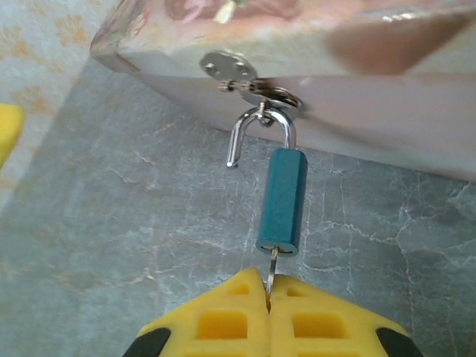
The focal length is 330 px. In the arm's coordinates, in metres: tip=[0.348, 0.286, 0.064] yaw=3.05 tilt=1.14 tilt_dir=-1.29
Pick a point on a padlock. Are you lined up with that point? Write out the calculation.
Padlock: at (281, 198)
Spot straight below the gripper: (350, 310)
Error right in the image ≈ 0.014 m, ignoring height (the point only appears left of the landing spot because of the viewpoint)
Error up in the image ≈ 0.019 m
Image right, in the arm's axes = (cos(yaw), sin(yaw)) = (cos(3.05), sin(3.05)) = (-0.996, 0.091)
Image up, in the arm's axes = (-sin(yaw), cos(yaw)) = (-0.091, -0.996)
Move = error right · image right + error up · image up = 0.014 · (-0.996, 0.091) + 0.019 · (-0.091, -0.996) = (-0.016, -0.018) m
Goal = tip + move = (0.348, 0.286) + (-0.016, -0.018) = (0.332, 0.268) m
Length of the move = √((-0.016)² + (-0.018)²) = 0.024 m
Lined up (within 0.02 m)? 0.024 ≥ 0.02, so no
